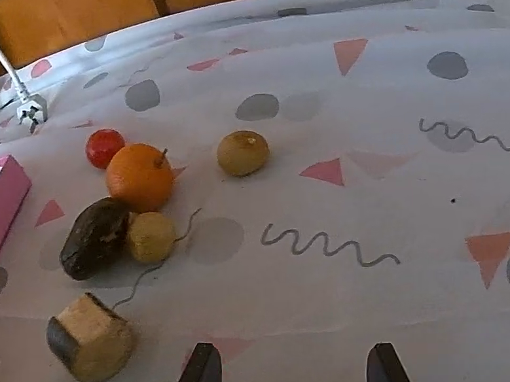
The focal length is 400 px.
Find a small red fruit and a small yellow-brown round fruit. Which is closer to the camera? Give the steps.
Small red fruit: at (103, 144), depth ~ 24.5 cm
Small yellow-brown round fruit: at (241, 150), depth ~ 21.5 cm
Depths: 21.5 < 24.5
Answer: small yellow-brown round fruit
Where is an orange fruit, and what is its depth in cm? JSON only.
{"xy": [139, 176], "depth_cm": 20.2}
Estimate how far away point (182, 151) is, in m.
0.251
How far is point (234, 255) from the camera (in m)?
0.191
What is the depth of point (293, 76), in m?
0.271
